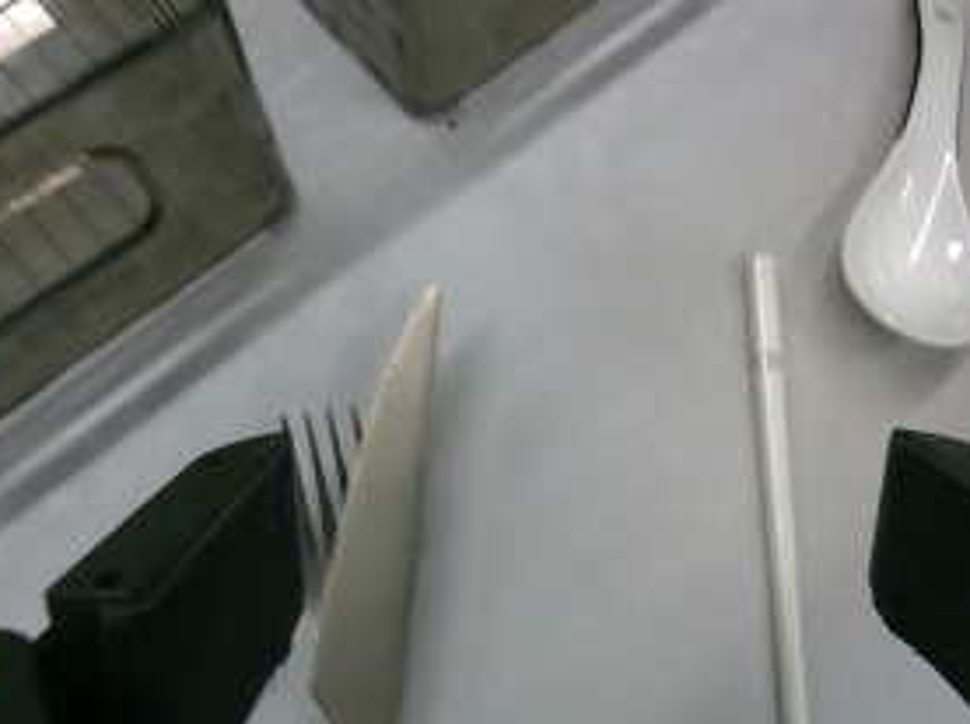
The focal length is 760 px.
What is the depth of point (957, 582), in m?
0.083
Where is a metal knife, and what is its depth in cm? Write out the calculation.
Position in the image: (372, 578)
Edges: (335, 557), (415, 565)
Span in pixels = sqrt((415 - 335)**2 + (565 - 557)**2) = 80 px
Real span ~ 1.8 cm
Depth = focal length * real span / span in pixels = 760 * 1.8 / 80 = 17.1 cm
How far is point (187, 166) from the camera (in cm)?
16.8
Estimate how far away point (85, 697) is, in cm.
6.4
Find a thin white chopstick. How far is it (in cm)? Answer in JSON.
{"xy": [768, 358], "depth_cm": 21.2}
